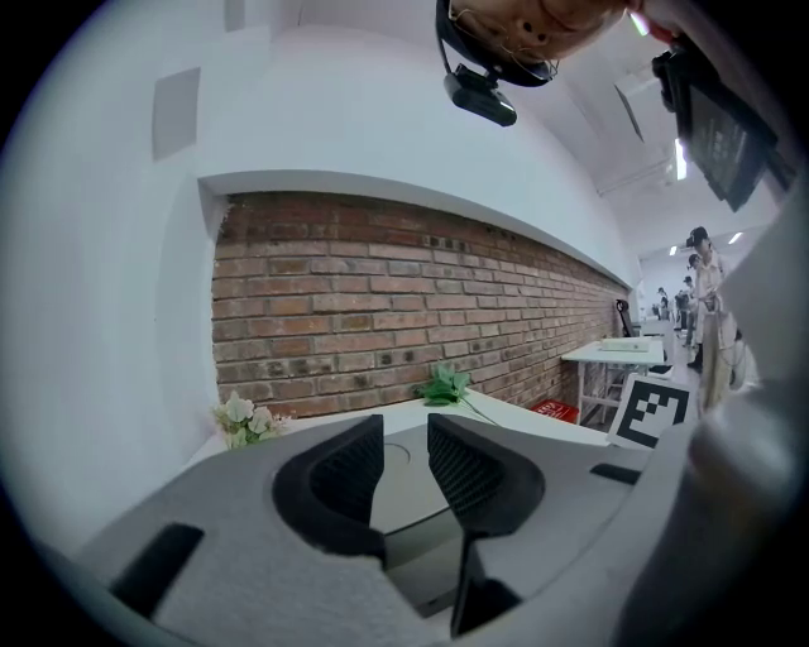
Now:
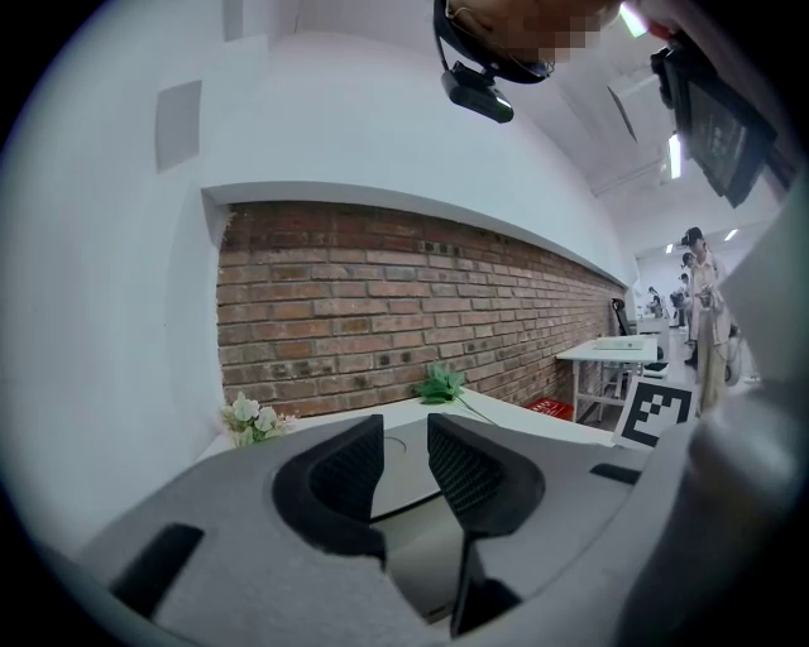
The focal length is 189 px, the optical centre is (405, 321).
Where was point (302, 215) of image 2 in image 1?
[302, 207]
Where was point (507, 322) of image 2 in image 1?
[513, 322]
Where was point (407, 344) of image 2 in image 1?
[410, 342]
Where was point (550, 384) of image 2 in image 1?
[555, 386]
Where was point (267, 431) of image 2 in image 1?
[261, 433]
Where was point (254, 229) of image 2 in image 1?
[252, 220]
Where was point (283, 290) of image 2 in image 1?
[281, 284]
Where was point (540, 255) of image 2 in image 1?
[546, 254]
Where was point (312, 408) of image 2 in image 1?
[310, 409]
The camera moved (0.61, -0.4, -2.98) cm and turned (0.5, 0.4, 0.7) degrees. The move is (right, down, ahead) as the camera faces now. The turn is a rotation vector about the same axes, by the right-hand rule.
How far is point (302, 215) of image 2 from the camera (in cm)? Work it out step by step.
Match in image 1: (302, 207)
Lens distortion: too large to triangulate
Depth by eye ≈ 53.8 cm
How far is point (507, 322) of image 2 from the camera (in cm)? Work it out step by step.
Match in image 1: (513, 322)
Lens distortion: too large to triangulate
Depth by eye ≈ 86.2 cm
